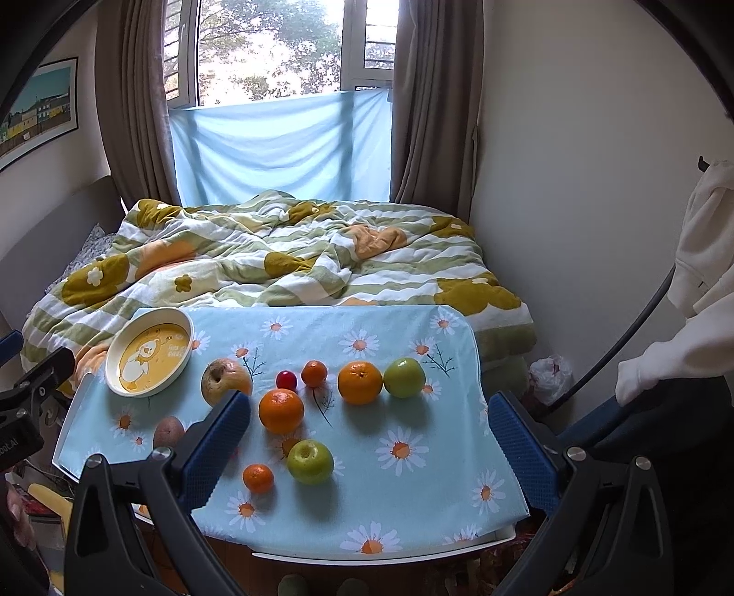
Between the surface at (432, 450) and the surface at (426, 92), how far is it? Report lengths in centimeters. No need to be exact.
141 cm

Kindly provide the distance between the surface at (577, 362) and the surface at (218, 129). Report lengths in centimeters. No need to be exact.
196 cm

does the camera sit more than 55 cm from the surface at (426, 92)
yes

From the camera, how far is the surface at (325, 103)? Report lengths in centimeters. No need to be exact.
119 cm

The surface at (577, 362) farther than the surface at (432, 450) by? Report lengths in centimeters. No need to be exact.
33 cm

